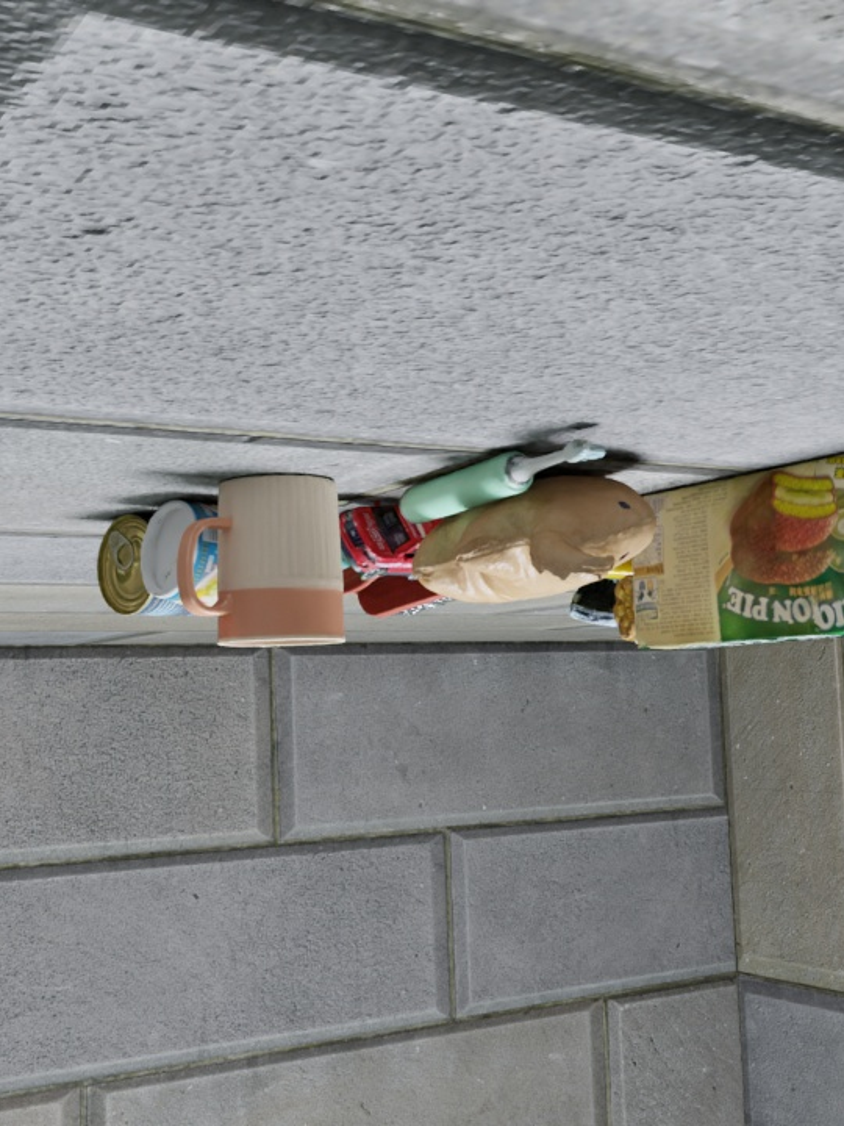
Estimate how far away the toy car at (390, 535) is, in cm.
105.4
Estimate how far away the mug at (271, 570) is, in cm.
93.0
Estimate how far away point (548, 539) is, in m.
0.868
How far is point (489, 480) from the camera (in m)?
0.863
